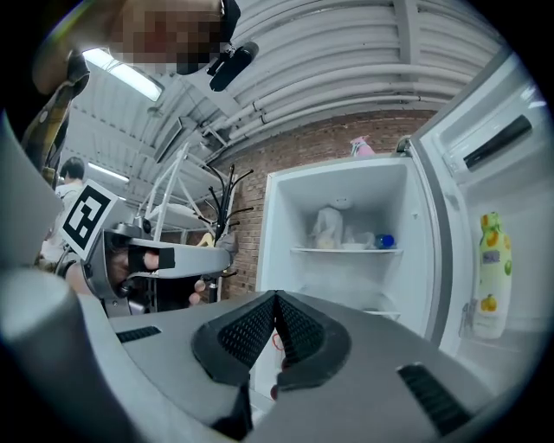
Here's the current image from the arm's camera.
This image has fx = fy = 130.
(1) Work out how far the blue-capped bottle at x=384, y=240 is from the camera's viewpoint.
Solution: Around 40.1 cm.
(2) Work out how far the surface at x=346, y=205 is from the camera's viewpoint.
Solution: Around 53.3 cm.
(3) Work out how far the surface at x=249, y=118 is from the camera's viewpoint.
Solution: Around 122.1 cm.
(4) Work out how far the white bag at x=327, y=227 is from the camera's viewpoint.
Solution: Around 56.9 cm.
